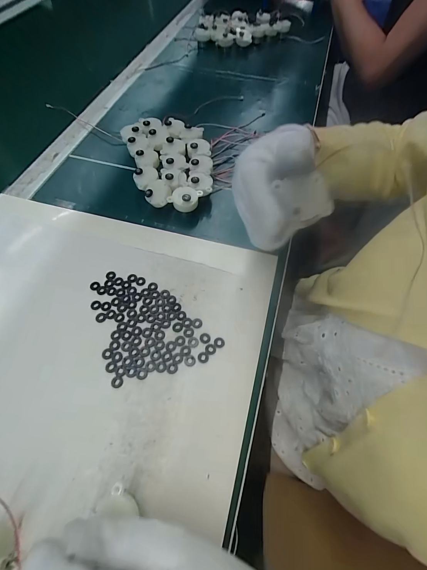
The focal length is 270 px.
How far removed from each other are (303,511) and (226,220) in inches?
14.23

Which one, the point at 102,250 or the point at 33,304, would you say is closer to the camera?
the point at 33,304

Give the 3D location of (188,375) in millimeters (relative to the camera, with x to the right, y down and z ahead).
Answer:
(-23, 84, 248)

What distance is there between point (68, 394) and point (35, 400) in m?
0.029

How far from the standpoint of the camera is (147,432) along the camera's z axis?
0.226 m

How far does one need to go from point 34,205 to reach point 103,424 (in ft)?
0.950

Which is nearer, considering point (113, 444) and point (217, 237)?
point (113, 444)

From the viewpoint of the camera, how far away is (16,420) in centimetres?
23.4

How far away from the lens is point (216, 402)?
0.240m

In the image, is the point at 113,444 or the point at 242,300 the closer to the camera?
the point at 113,444

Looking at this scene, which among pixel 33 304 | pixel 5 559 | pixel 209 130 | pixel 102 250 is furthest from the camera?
pixel 209 130

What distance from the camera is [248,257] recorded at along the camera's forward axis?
311 millimetres

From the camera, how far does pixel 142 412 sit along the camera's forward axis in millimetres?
234

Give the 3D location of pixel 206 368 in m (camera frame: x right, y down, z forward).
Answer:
(-0.006, 0.079, 0.252)

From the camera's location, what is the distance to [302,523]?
0.304 metres

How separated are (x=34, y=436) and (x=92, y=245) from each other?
20.0 cm

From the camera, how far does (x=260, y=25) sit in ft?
1.854

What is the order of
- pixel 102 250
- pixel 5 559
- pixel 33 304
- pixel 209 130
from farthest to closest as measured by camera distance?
1. pixel 209 130
2. pixel 102 250
3. pixel 33 304
4. pixel 5 559

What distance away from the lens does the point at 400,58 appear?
1.925ft

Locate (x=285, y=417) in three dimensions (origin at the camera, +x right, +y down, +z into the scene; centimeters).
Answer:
(9.2, 16.9, 33.9)

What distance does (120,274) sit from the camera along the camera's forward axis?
300mm

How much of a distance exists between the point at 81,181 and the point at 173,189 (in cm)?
14.4

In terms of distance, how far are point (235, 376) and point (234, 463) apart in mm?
68
